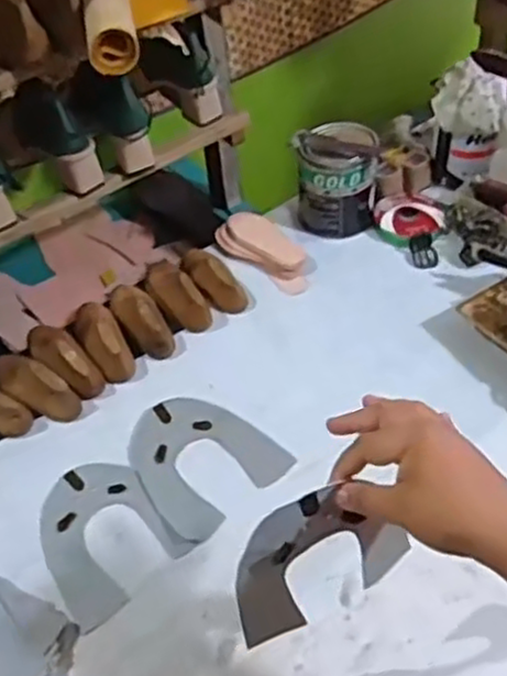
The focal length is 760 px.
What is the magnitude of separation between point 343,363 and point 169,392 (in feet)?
0.713

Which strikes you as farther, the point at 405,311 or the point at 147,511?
the point at 405,311

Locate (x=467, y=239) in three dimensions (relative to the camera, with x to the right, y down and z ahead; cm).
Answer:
(29.1, -13.5, 101.7)

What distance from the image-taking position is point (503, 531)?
468mm

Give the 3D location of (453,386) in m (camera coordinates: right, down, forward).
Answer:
(0.241, 0.058, 0.907)

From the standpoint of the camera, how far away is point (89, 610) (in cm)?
75.6

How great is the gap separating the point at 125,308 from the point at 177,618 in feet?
1.315

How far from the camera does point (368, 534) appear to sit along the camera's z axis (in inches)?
23.10

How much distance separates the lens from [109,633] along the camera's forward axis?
0.742 m

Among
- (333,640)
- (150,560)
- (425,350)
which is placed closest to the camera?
(333,640)

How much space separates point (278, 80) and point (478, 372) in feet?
3.671

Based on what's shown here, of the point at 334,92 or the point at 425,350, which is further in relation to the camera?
the point at 334,92

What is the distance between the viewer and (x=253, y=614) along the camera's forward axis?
1.941 ft

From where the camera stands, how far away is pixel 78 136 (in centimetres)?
98.4

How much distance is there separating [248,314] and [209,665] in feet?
1.463

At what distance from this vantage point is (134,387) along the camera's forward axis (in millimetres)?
939

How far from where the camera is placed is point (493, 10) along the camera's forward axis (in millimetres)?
1443

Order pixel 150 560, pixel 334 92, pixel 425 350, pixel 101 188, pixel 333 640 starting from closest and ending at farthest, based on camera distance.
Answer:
pixel 333 640, pixel 150 560, pixel 425 350, pixel 101 188, pixel 334 92

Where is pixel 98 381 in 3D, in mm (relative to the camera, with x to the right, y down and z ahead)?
(-184, 52, 911)

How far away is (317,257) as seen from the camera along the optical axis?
1050 mm

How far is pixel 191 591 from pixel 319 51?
147.6 centimetres

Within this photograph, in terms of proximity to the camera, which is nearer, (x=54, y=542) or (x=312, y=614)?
(x=312, y=614)

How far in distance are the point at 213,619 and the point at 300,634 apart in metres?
0.085
